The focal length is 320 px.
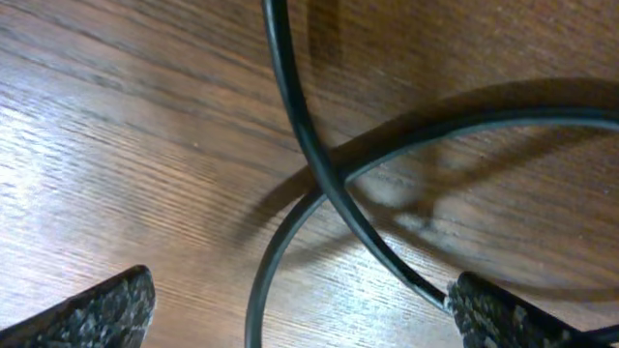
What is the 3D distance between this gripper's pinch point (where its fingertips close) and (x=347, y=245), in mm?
24

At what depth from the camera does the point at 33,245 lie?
0.370ft

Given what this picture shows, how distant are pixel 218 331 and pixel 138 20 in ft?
0.39

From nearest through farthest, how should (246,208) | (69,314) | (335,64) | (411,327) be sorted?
(69,314), (335,64), (246,208), (411,327)

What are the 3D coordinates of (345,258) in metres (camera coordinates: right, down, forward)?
(0.013, 0.031, 0.116)

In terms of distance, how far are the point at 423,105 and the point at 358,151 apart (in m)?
0.02

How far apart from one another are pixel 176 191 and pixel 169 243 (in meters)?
0.02

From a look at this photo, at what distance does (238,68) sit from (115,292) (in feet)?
0.21

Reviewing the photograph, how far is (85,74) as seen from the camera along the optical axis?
87 mm

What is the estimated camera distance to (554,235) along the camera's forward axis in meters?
0.11

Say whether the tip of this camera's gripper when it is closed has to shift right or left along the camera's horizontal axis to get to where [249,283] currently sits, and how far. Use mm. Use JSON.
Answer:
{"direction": "left", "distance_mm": 23}

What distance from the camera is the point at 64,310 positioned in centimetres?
6.4

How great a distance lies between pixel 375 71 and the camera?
0.09 meters

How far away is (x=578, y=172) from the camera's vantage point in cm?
10.1

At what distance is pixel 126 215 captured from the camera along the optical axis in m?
0.11

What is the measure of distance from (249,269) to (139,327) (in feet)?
0.13

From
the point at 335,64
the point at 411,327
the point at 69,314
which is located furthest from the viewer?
the point at 411,327

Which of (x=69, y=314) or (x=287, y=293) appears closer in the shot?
(x=69, y=314)

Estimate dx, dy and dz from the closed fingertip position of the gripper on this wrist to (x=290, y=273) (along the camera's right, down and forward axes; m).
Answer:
(-0.006, 0.004, 0.024)

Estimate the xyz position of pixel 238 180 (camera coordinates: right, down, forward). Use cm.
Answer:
(-2.3, 0.2, 10.2)

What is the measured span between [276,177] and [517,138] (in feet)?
0.25

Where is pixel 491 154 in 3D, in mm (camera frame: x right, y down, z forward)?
(57, -6, 98)

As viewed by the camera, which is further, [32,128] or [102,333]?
[32,128]

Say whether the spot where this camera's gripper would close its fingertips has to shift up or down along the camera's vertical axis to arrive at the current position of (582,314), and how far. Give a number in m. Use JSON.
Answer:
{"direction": "down", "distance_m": 0.025}

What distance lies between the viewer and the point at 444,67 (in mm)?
86

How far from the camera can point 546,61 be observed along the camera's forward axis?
86 millimetres

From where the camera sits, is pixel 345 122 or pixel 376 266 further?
pixel 376 266
